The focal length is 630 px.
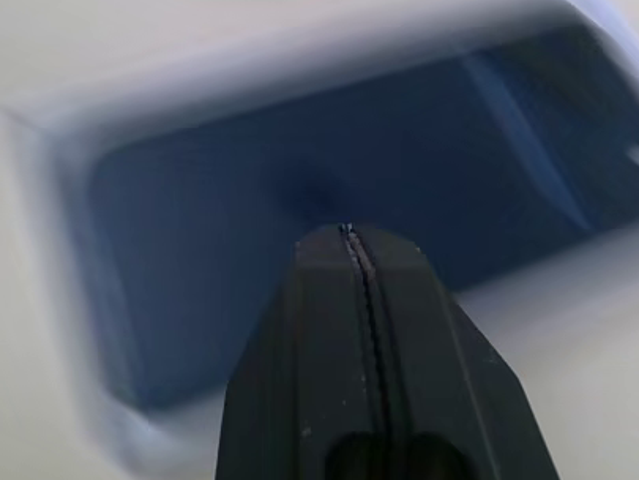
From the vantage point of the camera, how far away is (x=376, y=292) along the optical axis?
73 mm

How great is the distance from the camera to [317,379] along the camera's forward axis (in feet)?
0.205

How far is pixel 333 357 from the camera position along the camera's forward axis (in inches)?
2.56

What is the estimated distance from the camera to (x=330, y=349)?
0.216 feet

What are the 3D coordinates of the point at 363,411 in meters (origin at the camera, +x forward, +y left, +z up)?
(0.060, -0.004, -0.016)

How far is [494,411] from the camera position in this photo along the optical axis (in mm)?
63

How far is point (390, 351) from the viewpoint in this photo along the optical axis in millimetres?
66

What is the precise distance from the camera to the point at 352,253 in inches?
3.21

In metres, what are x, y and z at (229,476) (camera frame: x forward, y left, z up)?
(0.059, 0.008, -0.022)

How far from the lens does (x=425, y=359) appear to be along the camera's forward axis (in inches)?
2.56

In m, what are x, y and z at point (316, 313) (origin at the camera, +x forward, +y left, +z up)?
(0.070, 0.000, -0.008)

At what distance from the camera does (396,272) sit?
75 mm

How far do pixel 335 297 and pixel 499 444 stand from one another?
0.076 feet
